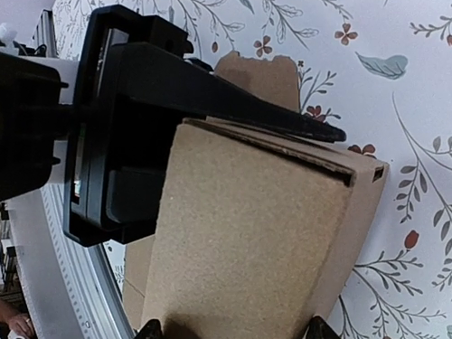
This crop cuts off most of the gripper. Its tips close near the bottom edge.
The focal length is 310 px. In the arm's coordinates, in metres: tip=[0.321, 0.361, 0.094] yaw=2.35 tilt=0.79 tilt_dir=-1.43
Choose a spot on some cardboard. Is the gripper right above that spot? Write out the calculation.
Cardboard: pixel (267, 212)
Spot straight below the gripper: (234, 333)
Offset right in the image ≈ 0.019 m
Offset up in the image ≈ 0.043 m
Image right, in the arm's axes = (cos(yaw), sin(yaw)) = (cos(2.35), sin(2.35)) = (-0.703, 0.711)
Image up, in the arm's axes = (-sin(yaw), cos(yaw)) = (-0.711, -0.703)
Move = offset right × image right + offset up × image up = 0.019 × (-0.703, 0.711) + 0.043 × (-0.711, -0.703) = (-0.044, -0.017) m
Goal = tip + move = (0.321, 0.361) + (-0.044, -0.017) = (0.277, 0.344) m
Length of the move = √((-0.044)² + (-0.017)²) = 0.047 m
Lined up (within 0.02 m)? 0.047 ≥ 0.02, so no
